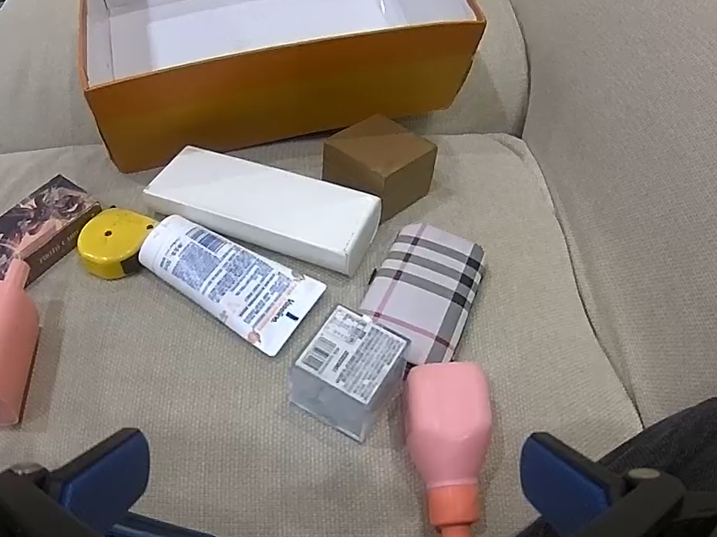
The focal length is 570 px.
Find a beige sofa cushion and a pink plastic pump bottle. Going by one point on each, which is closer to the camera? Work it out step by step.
Beige sofa cushion: at (162, 387), depth: about 29.9 cm
Pink plastic pump bottle: at (448, 435), depth: about 25.4 cm
Depths: 25.4 < 29.9
Closer to the camera: pink plastic pump bottle
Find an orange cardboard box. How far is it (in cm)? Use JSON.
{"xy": [285, 87], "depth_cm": 37.5}
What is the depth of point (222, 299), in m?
0.315
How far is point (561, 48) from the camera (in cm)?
44.1
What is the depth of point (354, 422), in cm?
27.2
